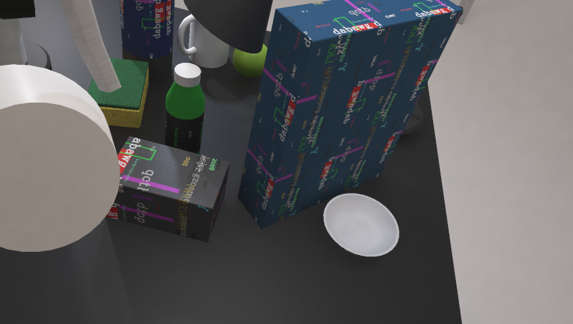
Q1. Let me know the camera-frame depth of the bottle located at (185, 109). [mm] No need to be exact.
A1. 563 mm

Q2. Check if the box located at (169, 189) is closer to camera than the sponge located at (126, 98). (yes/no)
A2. yes

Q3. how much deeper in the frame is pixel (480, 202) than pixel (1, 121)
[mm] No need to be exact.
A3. 1612 mm

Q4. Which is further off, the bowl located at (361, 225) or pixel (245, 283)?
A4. the bowl located at (361, 225)

